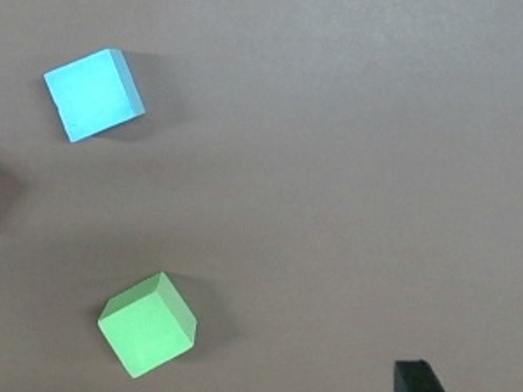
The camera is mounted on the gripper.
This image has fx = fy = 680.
The green block: how wide in centimeters? Roughly is fine.

Approximately 8 cm

